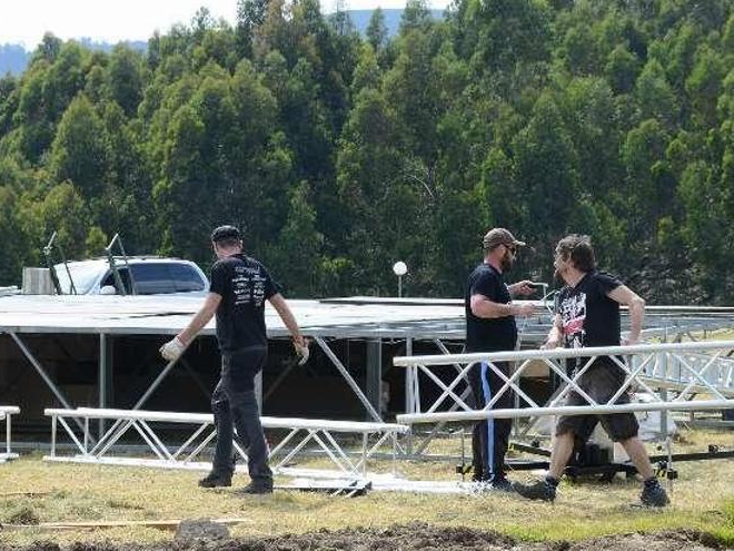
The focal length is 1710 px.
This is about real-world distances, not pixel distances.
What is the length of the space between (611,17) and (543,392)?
39733 mm

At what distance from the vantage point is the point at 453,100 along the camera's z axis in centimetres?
4997

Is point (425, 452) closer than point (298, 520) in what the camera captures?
No

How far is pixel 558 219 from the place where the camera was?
46.5 m

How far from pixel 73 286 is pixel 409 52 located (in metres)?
27.8

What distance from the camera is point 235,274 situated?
11.1 meters

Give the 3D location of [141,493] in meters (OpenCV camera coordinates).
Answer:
(-1.48, 1.43, 11.18)

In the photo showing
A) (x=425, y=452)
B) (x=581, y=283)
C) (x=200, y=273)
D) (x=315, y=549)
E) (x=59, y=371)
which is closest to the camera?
(x=315, y=549)

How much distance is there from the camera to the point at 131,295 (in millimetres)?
22051

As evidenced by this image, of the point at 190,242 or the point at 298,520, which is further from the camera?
the point at 190,242

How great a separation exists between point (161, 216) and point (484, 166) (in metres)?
10.2

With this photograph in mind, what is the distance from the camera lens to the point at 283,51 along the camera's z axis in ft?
184

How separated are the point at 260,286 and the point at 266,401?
26.2 ft

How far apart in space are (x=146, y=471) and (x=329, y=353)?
2.67 metres

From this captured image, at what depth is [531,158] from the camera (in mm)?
46619

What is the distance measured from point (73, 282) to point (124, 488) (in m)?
12.3

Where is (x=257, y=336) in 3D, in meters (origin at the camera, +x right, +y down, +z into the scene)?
(-0.72, 0.40, 11.20)

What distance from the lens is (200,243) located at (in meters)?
50.6

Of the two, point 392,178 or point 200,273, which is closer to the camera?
point 200,273

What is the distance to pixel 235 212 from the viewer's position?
4991cm

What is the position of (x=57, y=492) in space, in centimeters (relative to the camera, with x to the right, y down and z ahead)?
(-200, 140, 1102)

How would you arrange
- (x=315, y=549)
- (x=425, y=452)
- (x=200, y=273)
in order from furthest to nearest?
(x=200, y=273), (x=425, y=452), (x=315, y=549)

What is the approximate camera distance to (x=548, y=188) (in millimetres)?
46556
